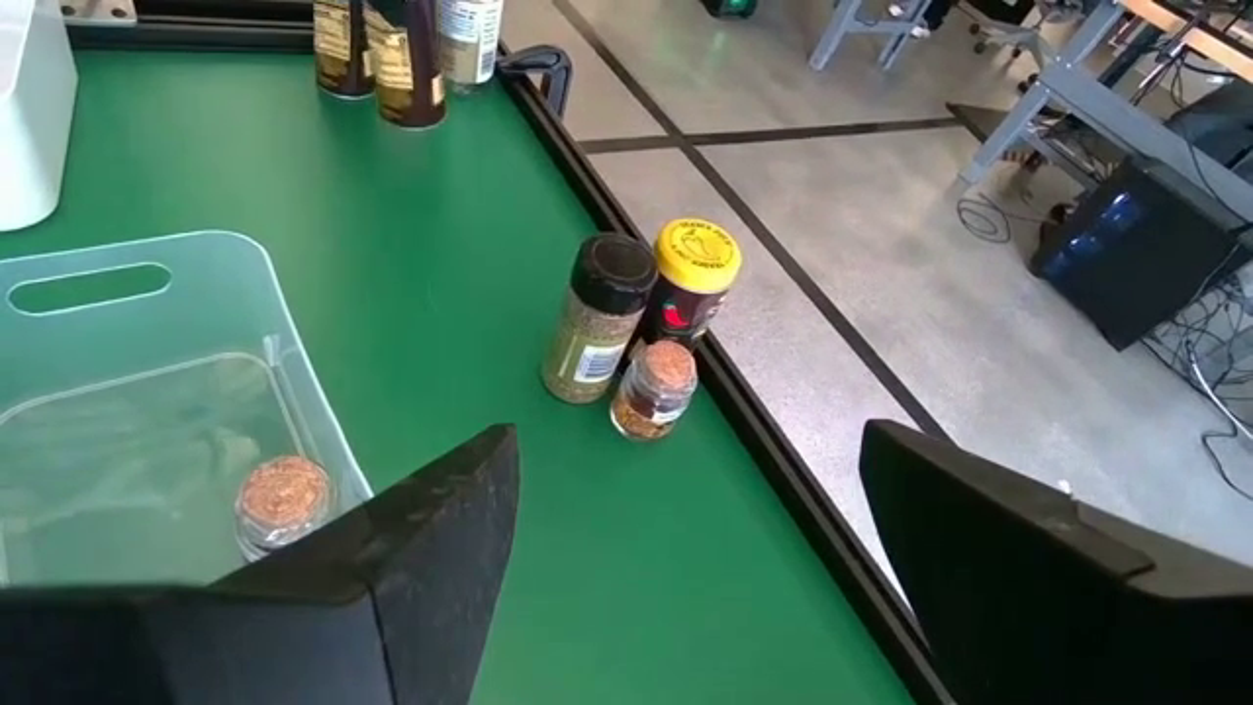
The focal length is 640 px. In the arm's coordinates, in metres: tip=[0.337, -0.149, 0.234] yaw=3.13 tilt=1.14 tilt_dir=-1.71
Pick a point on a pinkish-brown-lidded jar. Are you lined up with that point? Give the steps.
Pinkish-brown-lidded jar: pixel (284, 488)
Spot straight below the gripper: below the picture
Error right in the picture ~ -0.108 m
Error up in the picture ~ 0.076 m
Picture right, in the arm's axes = (cos(yaw), sin(yaw)) = (cos(3.13), sin(3.13)) = (-1.000, 0.012)
Picture up, in the arm's axes = (-sin(yaw), cos(yaw)) = (-0.012, -1.000)
Move = error right * picture right + error up * picture up = -0.108 * (-1.000, 0.012) + 0.076 * (-0.012, -1.000) = (0.107, -0.077) m
Target = tip + move = (0.337, -0.149) + (0.107, -0.077) = (0.444, -0.226) m
Distance to move = sqrt(0.107**2 + (-0.077)**2) = 0.132 m
Lined up (within 0.02 m)? 0.132 >= 0.02, so no
